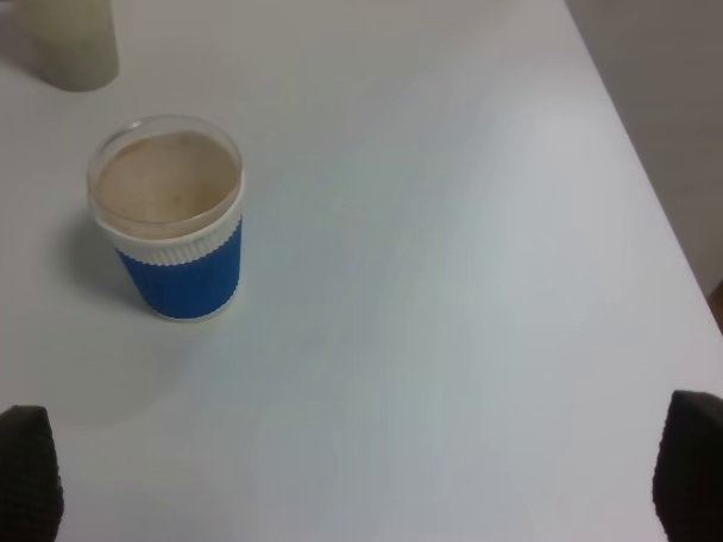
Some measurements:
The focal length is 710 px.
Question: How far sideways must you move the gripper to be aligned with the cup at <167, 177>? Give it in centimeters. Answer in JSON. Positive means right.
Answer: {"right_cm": -9.1}

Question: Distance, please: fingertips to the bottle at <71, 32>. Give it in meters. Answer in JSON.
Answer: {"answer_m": 0.440}

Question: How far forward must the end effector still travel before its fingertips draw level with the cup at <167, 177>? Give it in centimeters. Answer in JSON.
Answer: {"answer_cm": 25.8}

